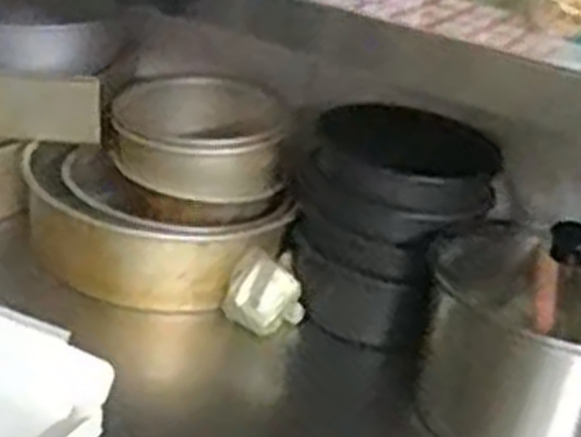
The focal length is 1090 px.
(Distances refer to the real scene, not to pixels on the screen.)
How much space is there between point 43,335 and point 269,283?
204 mm

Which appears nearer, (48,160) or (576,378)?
(576,378)

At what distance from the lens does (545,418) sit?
0.826 m

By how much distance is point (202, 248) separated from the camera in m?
0.912

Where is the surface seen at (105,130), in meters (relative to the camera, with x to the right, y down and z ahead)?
(-0.167, -0.079, 0.971)

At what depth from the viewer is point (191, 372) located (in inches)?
37.61

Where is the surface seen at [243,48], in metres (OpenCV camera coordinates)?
(-0.043, -0.158, 1.001)

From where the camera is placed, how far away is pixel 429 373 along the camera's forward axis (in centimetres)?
86.1

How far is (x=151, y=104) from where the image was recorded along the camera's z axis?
1058 mm

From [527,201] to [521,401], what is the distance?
0.562 feet

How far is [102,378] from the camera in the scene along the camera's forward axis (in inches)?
29.43

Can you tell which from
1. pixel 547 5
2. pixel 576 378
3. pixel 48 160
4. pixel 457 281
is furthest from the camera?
pixel 48 160

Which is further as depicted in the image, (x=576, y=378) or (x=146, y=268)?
(x=146, y=268)

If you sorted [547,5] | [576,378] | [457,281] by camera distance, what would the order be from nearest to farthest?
[547,5] → [576,378] → [457,281]

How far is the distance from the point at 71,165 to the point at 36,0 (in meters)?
0.175

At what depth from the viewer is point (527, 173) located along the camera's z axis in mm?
899

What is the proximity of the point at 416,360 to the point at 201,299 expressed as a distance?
189 millimetres

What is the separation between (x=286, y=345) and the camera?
94.5 cm

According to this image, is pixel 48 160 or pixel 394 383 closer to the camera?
pixel 394 383

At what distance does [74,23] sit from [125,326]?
11.33 inches

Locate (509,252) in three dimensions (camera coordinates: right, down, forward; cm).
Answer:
(17.7, 2.6, 90.8)

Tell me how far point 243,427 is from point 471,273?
234 mm

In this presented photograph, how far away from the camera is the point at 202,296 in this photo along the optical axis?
0.933 meters
